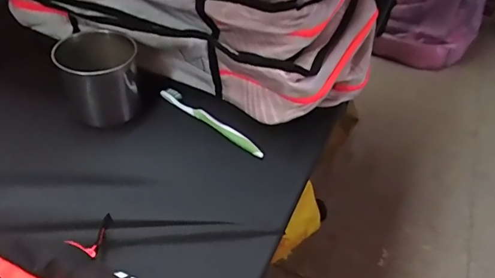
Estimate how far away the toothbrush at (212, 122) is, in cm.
58.6
